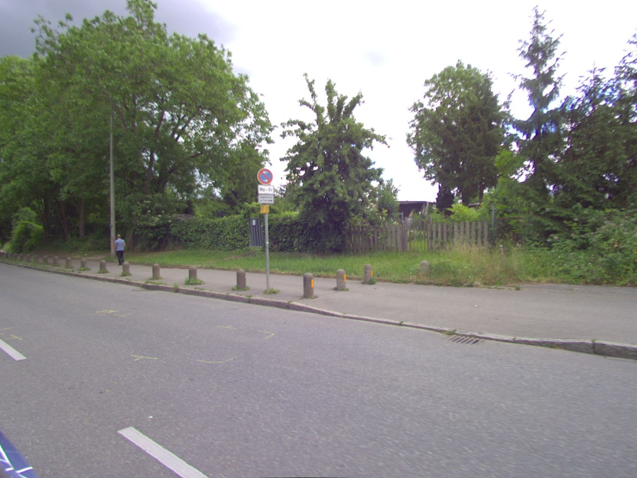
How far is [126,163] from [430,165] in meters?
24.0

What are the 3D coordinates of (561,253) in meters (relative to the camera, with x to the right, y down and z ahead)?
(7.14, 0.40, 11.90)

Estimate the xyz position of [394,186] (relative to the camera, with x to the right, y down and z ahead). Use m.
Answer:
(8.77, -5.90, 46.30)

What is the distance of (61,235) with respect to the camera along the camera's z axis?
38303 millimetres

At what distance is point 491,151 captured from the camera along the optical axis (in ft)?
90.9

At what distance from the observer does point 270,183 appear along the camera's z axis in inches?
1176

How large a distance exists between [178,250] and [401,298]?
2070 centimetres

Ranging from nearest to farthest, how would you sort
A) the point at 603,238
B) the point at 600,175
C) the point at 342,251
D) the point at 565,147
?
the point at 603,238, the point at 600,175, the point at 565,147, the point at 342,251

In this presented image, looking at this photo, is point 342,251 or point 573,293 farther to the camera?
point 342,251

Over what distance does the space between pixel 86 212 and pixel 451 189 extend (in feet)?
114

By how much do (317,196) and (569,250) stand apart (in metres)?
9.68

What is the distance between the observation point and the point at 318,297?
31.9ft

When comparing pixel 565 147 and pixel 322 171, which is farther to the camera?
pixel 322 171

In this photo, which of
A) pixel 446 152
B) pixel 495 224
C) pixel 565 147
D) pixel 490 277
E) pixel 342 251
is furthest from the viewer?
pixel 446 152

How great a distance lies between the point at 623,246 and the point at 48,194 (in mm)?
43872

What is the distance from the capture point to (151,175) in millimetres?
27734

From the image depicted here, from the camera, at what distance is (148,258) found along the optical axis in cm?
2640

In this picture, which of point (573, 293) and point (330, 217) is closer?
point (573, 293)

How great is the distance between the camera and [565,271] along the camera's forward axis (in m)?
11.4

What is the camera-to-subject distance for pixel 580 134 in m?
14.1

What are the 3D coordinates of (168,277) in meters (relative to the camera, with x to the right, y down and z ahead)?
(-6.00, 1.48, 15.69)

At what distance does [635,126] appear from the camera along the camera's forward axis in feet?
43.4

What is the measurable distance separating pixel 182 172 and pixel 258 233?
12.9 m
